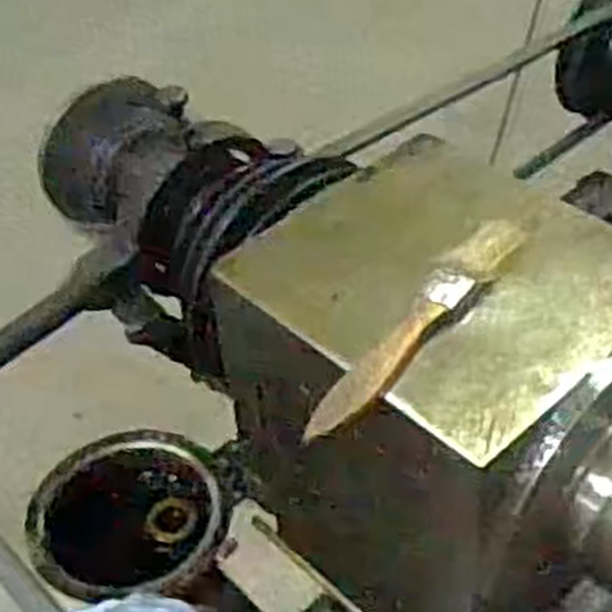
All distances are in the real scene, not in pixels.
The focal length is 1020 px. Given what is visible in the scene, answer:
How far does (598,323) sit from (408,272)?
114 mm

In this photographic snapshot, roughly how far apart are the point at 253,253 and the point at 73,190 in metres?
0.208

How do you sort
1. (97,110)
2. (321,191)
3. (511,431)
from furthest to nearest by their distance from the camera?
1. (97,110)
2. (321,191)
3. (511,431)

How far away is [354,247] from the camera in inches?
20.78

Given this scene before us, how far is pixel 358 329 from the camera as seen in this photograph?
1.667 feet

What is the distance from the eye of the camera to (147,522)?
71.1 cm

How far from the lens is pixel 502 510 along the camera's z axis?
1.392 ft

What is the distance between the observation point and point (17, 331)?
23.61 inches

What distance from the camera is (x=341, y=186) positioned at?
0.544 meters

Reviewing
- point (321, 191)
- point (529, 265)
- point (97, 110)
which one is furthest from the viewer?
point (97, 110)

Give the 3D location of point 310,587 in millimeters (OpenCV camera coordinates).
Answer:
(3, 188, 690)

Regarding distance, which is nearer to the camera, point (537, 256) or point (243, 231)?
point (537, 256)

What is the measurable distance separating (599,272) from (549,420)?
0.289 feet

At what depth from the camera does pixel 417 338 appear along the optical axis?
44.4 centimetres

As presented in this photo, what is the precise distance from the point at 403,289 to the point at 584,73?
1.207 ft

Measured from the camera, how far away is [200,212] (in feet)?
1.931

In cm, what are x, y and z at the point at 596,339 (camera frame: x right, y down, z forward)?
(12.5, 1.4, 44.0)

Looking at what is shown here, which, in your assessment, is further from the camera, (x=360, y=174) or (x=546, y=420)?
(x=360, y=174)

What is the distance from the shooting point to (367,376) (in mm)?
428

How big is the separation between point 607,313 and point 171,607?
0.243 meters

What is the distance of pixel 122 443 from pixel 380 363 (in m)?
0.314

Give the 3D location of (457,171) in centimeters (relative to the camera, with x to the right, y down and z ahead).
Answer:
(8.4, -7.5, 56.5)

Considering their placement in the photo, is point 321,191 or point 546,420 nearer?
point 546,420
